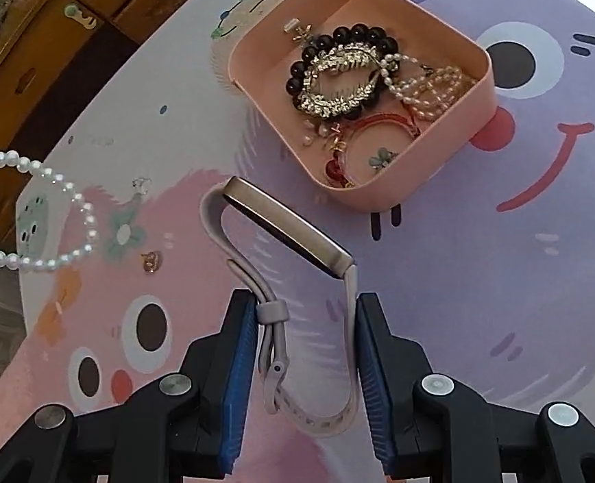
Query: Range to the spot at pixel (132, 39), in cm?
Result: ~91 cm
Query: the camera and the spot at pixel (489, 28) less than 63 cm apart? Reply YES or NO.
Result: YES
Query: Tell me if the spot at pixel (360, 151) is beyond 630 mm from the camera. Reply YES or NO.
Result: NO
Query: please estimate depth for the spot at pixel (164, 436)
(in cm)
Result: ~6 cm
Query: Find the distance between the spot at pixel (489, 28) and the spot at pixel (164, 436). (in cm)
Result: ~32 cm
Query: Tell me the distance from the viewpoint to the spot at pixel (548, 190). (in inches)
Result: ~9 in
